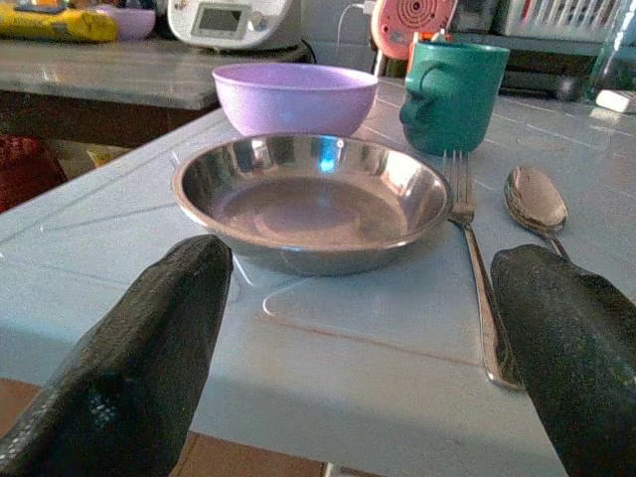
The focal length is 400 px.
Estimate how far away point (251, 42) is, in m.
0.844
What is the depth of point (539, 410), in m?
0.081
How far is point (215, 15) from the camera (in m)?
0.871
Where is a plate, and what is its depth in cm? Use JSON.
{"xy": [313, 200], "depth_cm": 26.8}
